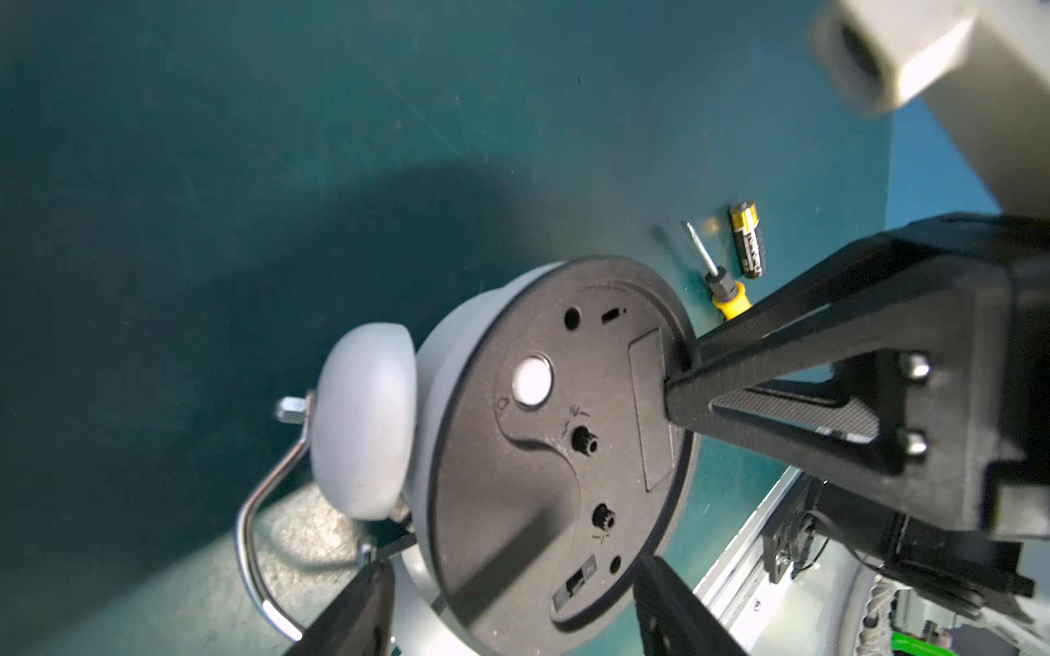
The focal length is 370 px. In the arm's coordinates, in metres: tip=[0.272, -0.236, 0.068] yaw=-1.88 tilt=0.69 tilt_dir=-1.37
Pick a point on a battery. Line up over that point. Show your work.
Battery: pixel (741, 212)
Spot straight below the gripper: (507, 548)
Error right in the picture ≈ 0.202 m
Error up in the picture ≈ 0.108 m
Picture right, in the arm's axes = (cos(yaw), sin(yaw)) = (cos(-1.88), sin(-1.88)) = (-0.304, -0.953)
Picture up, in the arm's axes = (-sin(yaw), cos(yaw)) = (0.953, -0.304)
Move = error right × picture right + error up × picture up = 0.202 × (-0.304, -0.953) + 0.108 × (0.953, -0.304) = (0.042, -0.225) m
Target = tip + move = (0.272, -0.236) + (0.042, -0.225) = (0.314, -0.461) m
Distance to move = √(0.042² + (-0.225)²) = 0.229 m
Lined up before the move (within 0.02 m)? 0.229 ≥ 0.02, so no
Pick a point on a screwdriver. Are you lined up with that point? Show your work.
Screwdriver: pixel (730, 302)
Spot straight below the gripper: (507, 548)
Error right in the picture ≈ 0.194 m
Error up in the picture ≈ 0.058 m
Picture right, in the arm's axes = (cos(yaw), sin(yaw)) = (cos(-1.88), sin(-1.88)) = (-0.304, -0.953)
Picture up, in the arm's axes = (-sin(yaw), cos(yaw)) = (0.953, -0.304)
Move = error right × picture right + error up × picture up = 0.194 × (-0.304, -0.953) + 0.058 × (0.953, -0.304) = (-0.004, -0.203) m
Target = tip + move = (0.272, -0.236) + (-0.004, -0.203) = (0.268, -0.439) m
Distance to move = √((-0.004)² + (-0.203)²) = 0.203 m
Lined up (within 0.02 m)? 0.203 ≥ 0.02, so no
